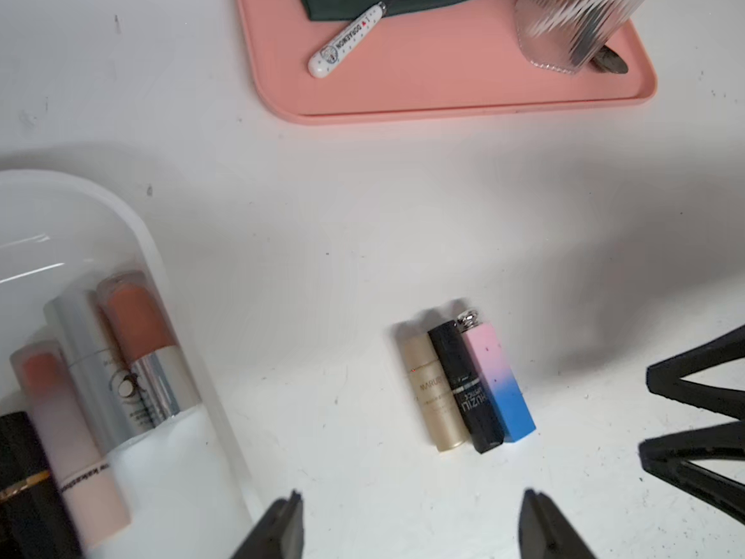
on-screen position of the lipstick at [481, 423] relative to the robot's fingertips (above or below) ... above
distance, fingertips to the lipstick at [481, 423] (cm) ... 17
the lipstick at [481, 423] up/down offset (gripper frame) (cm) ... down: 11
